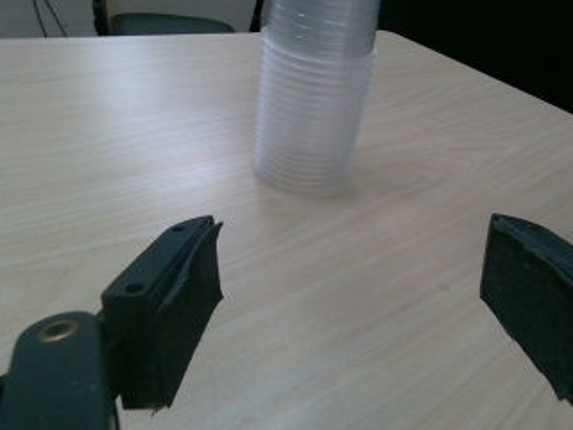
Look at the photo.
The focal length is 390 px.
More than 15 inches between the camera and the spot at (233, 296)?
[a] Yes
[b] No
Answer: b
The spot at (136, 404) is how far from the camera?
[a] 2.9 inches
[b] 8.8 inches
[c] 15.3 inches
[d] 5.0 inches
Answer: a
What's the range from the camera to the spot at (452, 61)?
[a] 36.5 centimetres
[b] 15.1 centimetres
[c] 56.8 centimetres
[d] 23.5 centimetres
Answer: c
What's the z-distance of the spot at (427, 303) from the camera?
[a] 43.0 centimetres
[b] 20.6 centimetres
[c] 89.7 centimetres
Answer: b
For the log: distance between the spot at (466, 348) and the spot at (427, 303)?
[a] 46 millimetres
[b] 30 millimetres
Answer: b
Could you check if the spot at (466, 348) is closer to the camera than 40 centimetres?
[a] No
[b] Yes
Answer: b
